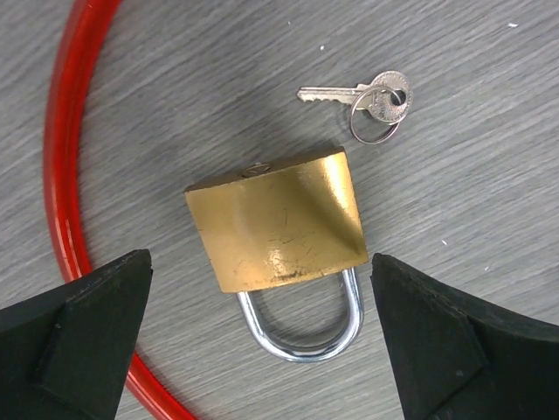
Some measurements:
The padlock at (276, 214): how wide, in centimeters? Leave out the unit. 6.5
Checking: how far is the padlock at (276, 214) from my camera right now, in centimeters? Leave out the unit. 15.0
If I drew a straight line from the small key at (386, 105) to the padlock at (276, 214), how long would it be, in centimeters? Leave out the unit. 6.1
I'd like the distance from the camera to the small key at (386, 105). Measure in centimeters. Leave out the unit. 14.9
